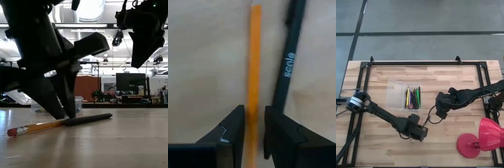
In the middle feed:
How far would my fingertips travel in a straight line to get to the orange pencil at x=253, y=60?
Approx. 1.4 in
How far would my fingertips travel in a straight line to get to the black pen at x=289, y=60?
Approx. 1.8 in
